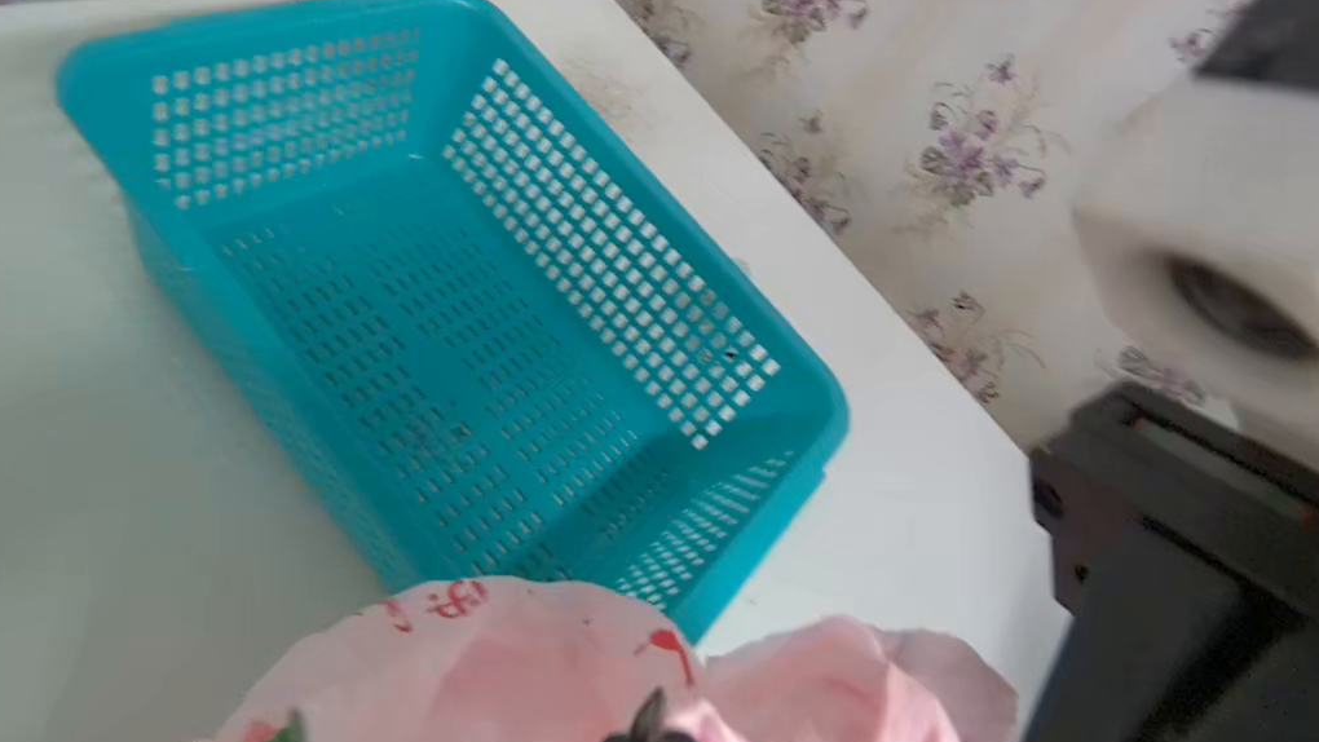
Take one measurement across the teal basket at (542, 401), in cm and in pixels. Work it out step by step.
True size ≈ 35.5 cm
Edge pixels: (204, 18), (723, 608)
Size in pixels = sqrt((723 - 204)^2 + (608 - 18)^2) = 786 px
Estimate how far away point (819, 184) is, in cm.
87.3
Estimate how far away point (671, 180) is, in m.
0.724
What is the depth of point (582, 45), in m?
0.782
